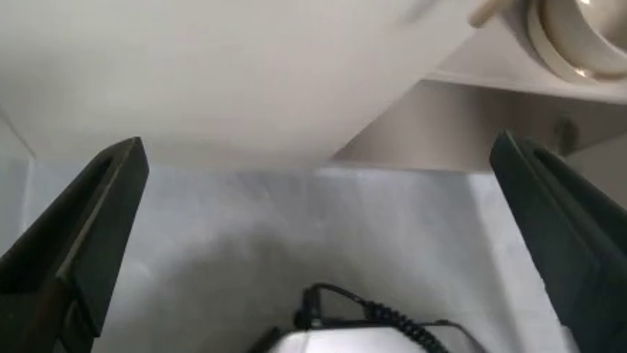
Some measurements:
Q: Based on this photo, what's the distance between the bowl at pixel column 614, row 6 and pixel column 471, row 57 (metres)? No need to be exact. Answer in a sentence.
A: The bowl at pixel column 614, row 6 and pixel column 471, row 57 sit about 0.22 m from each other.
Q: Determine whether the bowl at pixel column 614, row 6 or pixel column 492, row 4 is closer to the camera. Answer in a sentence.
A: The bowl at pixel column 614, row 6 and pixel column 492, row 4 differ in depth, and the closer of them is pixel column 492, row 4.
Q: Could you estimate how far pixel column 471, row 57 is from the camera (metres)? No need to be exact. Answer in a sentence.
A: Judging by eye, pixel column 471, row 57 is 0.49 m from the camera.
